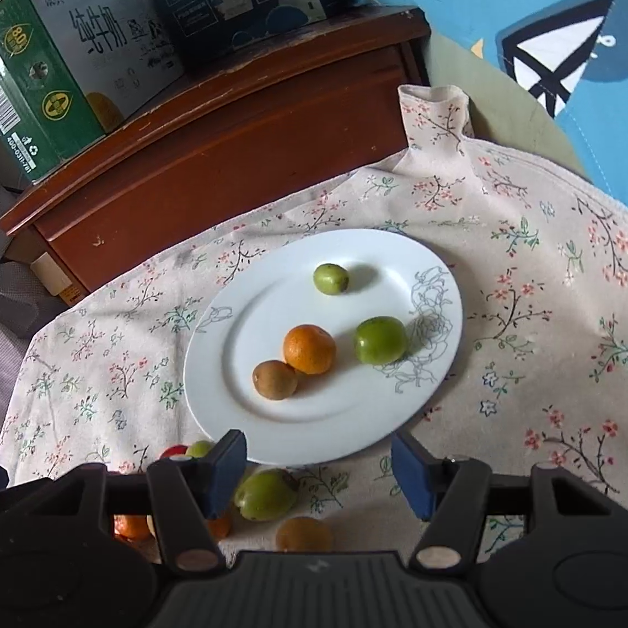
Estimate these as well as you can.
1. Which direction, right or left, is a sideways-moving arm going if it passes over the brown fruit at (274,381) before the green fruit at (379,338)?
right
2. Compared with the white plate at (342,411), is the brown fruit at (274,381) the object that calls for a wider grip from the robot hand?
no
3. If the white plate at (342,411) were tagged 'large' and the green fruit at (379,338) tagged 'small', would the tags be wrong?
no
